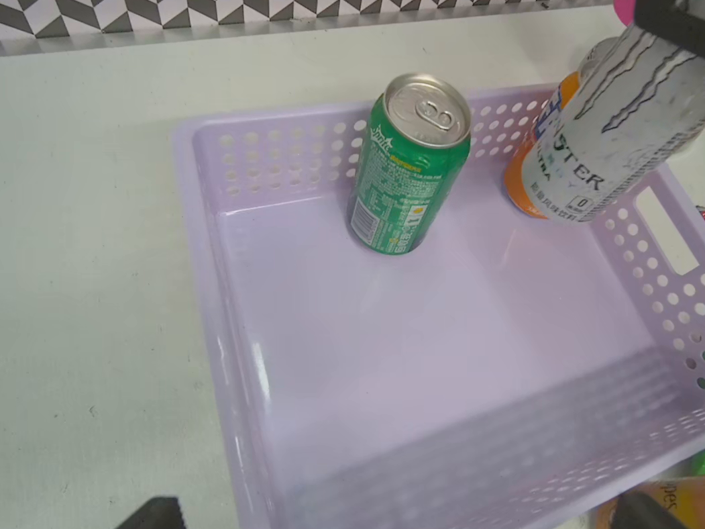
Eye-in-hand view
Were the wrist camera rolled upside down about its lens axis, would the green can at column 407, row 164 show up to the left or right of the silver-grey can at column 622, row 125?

right

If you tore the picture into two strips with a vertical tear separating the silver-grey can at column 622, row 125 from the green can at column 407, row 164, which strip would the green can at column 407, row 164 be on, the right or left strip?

left

